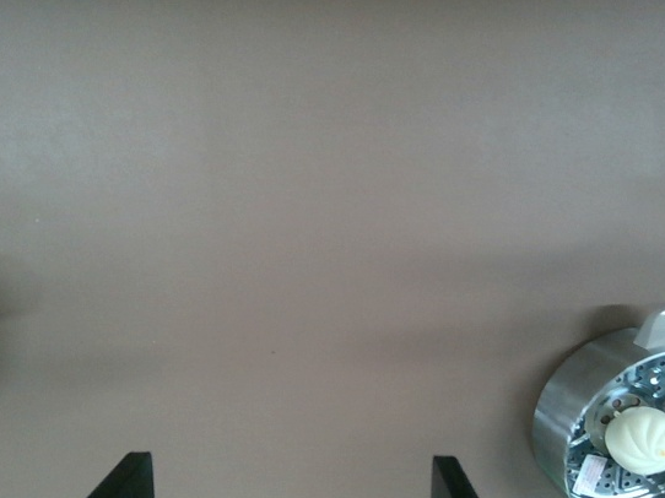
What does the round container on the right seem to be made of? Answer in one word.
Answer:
Metal
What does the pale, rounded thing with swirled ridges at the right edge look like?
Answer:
A steamed bun or dumpling, possibly a toy
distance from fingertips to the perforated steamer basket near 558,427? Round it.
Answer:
Approx. 0.45 m
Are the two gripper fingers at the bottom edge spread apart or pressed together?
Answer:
They are spread apart, with a wide gap between them.
